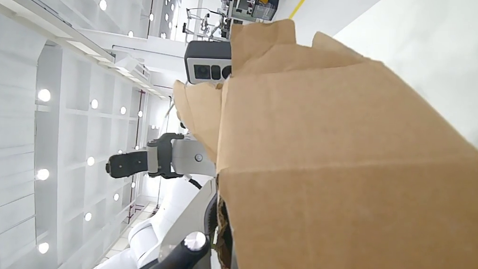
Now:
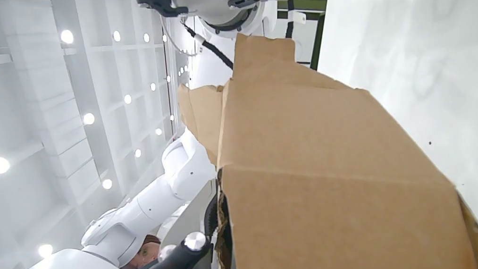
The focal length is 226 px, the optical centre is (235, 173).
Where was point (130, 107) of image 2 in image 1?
[91, 169]
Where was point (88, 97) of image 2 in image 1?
[48, 153]
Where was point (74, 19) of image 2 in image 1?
[56, 81]
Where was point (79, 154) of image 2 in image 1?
[19, 210]
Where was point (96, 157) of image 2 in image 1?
[39, 216]
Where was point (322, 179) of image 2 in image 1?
moved
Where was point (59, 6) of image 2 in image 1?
[44, 67]
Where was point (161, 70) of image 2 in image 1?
[131, 140]
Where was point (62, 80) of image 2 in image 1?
[26, 133]
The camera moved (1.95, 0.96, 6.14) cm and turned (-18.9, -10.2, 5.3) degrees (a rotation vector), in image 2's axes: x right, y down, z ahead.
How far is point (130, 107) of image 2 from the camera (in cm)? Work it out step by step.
In image 1: (91, 169)
Lens distortion: small
Without the rotation = (91, 169) rotated by (18.9, 10.2, -5.3) degrees = (134, 107)
Disparity in x = 134 - 130 = 4 px, too small to triangulate
Estimated depth ~ 539.3 cm
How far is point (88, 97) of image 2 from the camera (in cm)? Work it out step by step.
In image 1: (48, 153)
Lens distortion: too large to triangulate
Estimated depth ~ 433.6 cm
